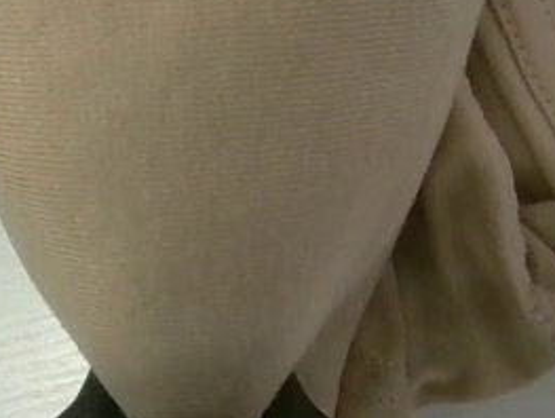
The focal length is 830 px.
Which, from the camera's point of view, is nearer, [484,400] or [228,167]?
[228,167]

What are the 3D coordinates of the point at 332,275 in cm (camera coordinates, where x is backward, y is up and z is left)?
(-10.2, -0.8, -0.7)

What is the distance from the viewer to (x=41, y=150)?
89 mm

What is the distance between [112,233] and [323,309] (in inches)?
1.17

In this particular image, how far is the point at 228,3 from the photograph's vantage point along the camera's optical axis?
0.279 feet

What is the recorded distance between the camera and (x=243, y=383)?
0.100 m

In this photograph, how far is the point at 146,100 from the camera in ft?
0.283

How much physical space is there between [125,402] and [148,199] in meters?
0.027

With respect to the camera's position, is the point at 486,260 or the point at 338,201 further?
the point at 486,260

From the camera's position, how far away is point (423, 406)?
16.8 cm

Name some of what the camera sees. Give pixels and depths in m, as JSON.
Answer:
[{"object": "tan t-shirt", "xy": [195, 51], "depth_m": 0.086}]

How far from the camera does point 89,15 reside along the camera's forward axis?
85mm

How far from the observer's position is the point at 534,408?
174mm

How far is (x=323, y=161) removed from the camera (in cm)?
9.4

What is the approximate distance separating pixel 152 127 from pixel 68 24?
14 mm

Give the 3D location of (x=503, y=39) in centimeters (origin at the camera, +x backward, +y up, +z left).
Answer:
(-15.5, 3.1, -4.1)

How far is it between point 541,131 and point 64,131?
0.325ft
